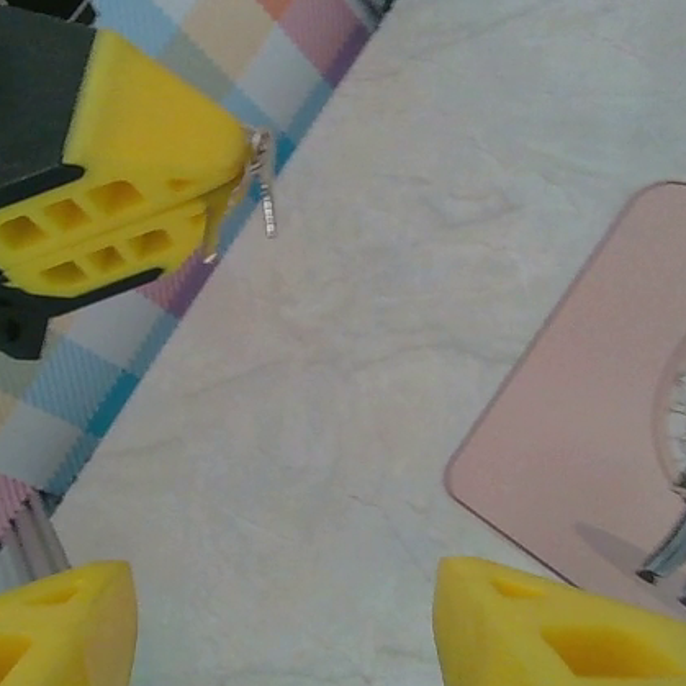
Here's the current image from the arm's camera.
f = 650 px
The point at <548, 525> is 8.6 cm above the table.
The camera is 34.0 cm above the table.
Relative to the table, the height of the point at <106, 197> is 29.6 cm.
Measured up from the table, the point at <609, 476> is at 8.6 cm.
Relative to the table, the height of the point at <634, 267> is 8.5 cm.
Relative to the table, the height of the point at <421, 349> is 0.0 cm.
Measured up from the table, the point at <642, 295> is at 8.5 cm.
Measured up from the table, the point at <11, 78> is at 32.2 cm.
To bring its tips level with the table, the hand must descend 26.8 cm.
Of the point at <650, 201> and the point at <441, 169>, the point at <441, 169> is lower.
